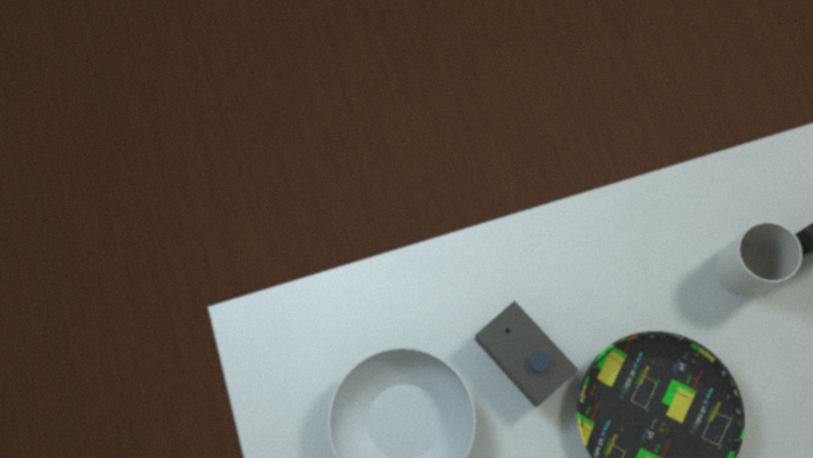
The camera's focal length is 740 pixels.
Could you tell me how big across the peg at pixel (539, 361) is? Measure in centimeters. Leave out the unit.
2.1
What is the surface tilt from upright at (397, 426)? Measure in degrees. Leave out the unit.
90
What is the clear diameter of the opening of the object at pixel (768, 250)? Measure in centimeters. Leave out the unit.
5.9
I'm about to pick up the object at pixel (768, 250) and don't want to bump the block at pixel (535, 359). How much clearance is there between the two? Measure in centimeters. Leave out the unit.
18.8
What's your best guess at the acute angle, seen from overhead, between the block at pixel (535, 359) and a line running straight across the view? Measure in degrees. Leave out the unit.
49
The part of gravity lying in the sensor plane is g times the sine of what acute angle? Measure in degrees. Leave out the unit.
17
